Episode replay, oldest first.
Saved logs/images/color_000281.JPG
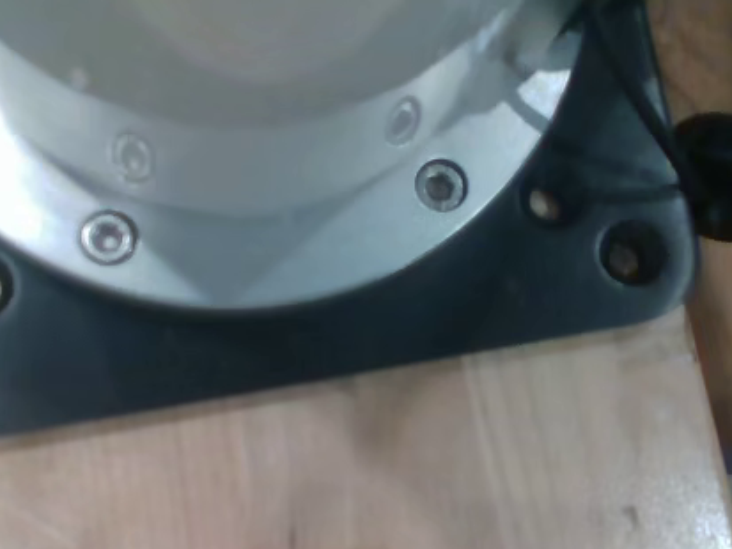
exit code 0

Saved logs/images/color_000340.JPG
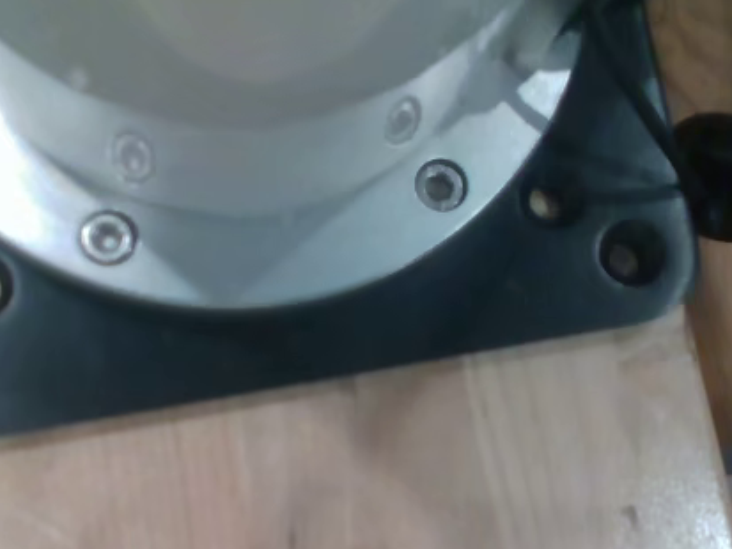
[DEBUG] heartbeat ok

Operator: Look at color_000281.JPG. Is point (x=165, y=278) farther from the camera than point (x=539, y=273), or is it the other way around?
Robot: point (x=539, y=273)
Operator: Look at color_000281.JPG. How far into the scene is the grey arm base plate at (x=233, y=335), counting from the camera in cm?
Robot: Depth: 16.7 centimeters.
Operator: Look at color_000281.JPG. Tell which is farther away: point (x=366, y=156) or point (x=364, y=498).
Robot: I think point (x=364, y=498).
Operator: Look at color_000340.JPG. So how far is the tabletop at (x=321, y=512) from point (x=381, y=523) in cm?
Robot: 1.1 centimeters
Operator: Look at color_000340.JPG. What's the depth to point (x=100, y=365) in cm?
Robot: 17.7 centimeters from the camera.
